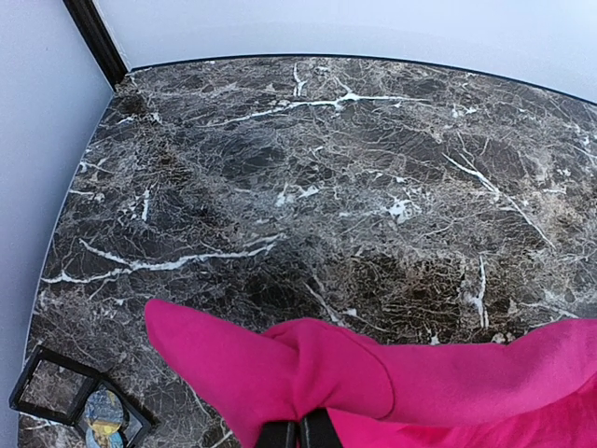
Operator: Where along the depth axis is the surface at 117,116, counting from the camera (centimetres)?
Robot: ~39.3 cm
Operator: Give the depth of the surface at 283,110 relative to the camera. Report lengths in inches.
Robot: ~14.5 in
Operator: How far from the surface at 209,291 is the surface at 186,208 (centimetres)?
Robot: ~9.3 cm
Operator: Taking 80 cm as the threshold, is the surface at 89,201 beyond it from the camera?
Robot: no
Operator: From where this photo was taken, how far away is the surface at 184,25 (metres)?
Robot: ~0.400 m
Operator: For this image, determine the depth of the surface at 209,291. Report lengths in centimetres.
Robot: ~28.0 cm
